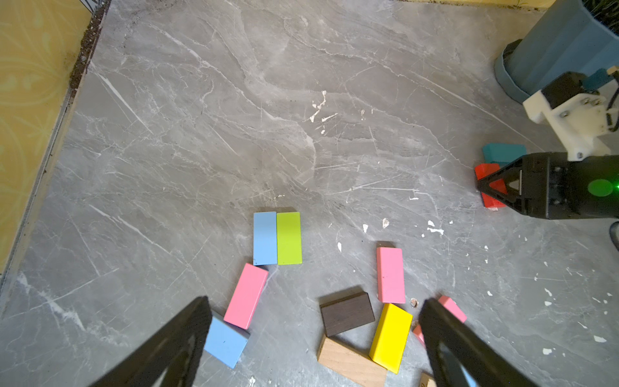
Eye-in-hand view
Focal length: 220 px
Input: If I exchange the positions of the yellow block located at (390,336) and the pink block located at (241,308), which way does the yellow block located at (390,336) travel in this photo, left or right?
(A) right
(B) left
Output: B
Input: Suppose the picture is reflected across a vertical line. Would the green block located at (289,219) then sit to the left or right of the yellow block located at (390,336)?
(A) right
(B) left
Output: A
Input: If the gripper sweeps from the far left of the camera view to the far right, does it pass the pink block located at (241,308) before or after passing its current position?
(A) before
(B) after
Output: A
